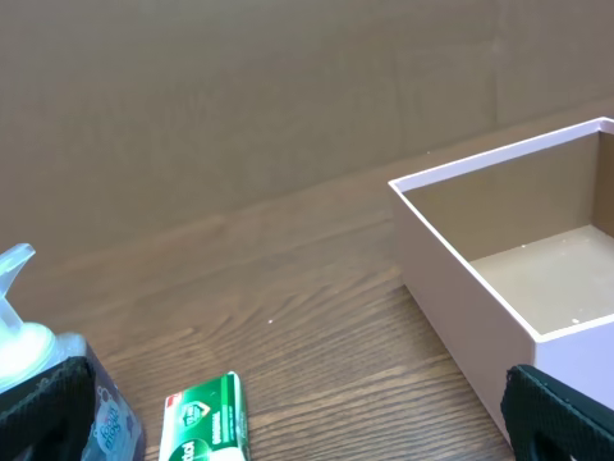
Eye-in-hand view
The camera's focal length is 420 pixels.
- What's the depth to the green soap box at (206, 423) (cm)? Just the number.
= 27
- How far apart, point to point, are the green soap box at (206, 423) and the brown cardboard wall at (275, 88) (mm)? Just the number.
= 425
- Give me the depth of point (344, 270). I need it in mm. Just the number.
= 418
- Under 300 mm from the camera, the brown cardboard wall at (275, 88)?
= no
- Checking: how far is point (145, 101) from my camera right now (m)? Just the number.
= 0.53
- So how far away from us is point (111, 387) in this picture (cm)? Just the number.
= 28
